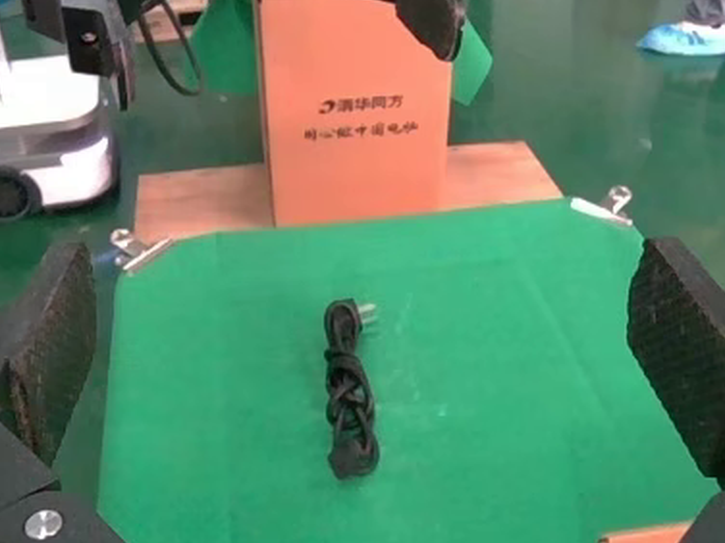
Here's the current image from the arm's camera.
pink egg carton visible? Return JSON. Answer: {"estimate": false}
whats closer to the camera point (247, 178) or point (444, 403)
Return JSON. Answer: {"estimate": "point (444, 403)"}
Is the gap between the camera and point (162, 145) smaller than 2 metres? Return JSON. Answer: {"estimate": false}
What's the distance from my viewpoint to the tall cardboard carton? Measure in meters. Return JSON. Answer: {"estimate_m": 1.77}
